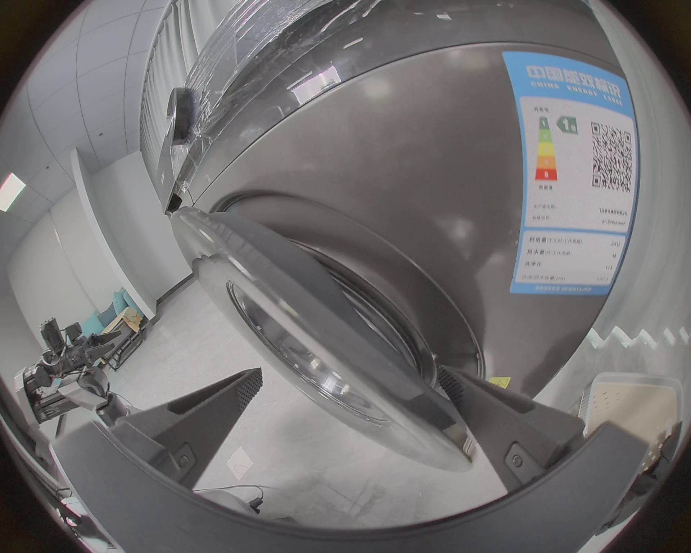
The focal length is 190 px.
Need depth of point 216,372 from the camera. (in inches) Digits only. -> 35.7
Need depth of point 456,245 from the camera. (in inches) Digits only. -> 3.3
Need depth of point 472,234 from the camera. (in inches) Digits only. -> 3.0
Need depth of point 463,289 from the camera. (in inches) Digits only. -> 3.8
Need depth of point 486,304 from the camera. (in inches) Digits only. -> 3.7
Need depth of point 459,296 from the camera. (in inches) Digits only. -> 4.0
